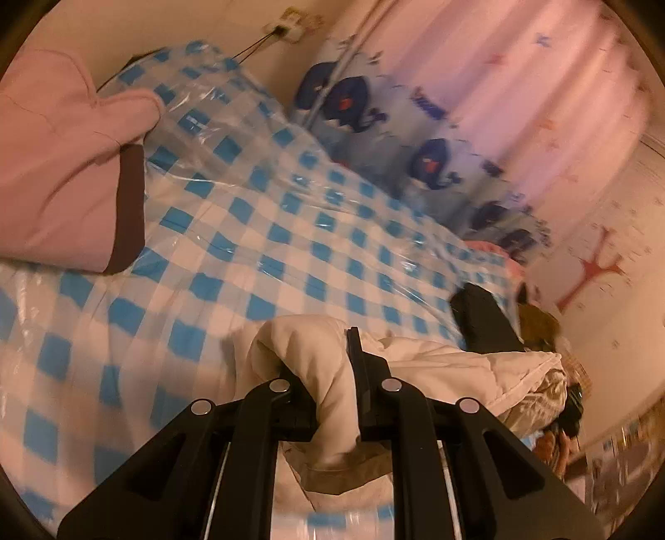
Q: Which is the closer of the two, the blue-and-white checked cover @ (x=291, y=233) or the dark garment @ (x=482, y=320)?
A: blue-and-white checked cover
Q: How far off is the whale-print curtain @ (x=415, y=125) from the surface at (x=538, y=222)? Use centimetres. Leave out the unit.
A: 93.2
Q: The whale-print curtain @ (x=415, y=125) — depth? Use centimetres. Leave out the unit.
A: 82.4
Q: Distance of the surface at (x=404, y=317) from the lens? Use centimetres. Leave out the unit.
A: 67.1
Q: Find the depth of the surface at (x=522, y=192). Use centimetres. Leave out the unit.
A: 97.1
